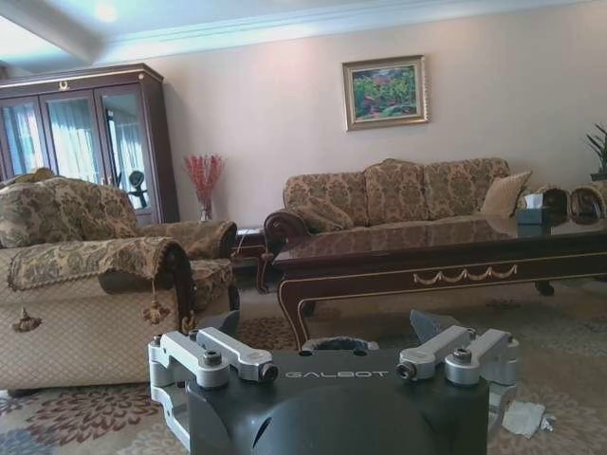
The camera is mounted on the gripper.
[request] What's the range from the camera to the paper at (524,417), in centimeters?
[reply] 120.8 cm.
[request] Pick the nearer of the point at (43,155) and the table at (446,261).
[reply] The table at (446,261).
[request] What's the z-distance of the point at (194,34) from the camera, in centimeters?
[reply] 371.9 cm.
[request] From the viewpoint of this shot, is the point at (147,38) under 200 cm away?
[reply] No.
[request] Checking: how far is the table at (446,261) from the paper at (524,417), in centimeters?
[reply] 66.4 cm.
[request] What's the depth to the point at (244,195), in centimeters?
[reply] 386.4 cm.
